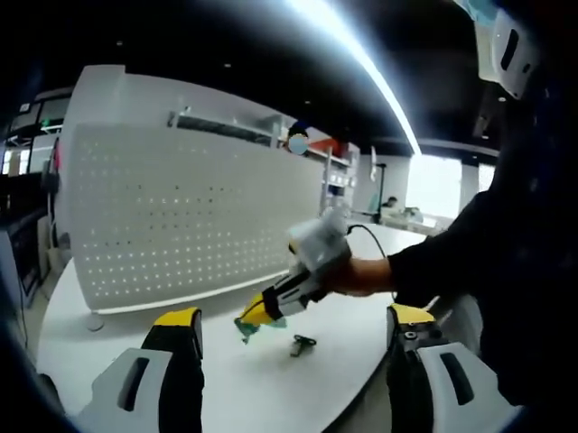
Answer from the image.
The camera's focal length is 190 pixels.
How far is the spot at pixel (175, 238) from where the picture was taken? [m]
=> Around 0.336 metres
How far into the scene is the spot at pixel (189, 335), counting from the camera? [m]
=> Around 0.071 metres
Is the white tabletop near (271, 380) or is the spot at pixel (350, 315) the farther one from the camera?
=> The spot at pixel (350, 315)
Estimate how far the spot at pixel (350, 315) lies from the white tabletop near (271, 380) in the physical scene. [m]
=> Around 0.252 metres
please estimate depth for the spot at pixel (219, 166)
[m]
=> Around 0.379 metres
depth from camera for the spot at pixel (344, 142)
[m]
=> Around 4.902 metres
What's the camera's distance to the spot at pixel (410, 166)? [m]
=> Around 4.542 metres
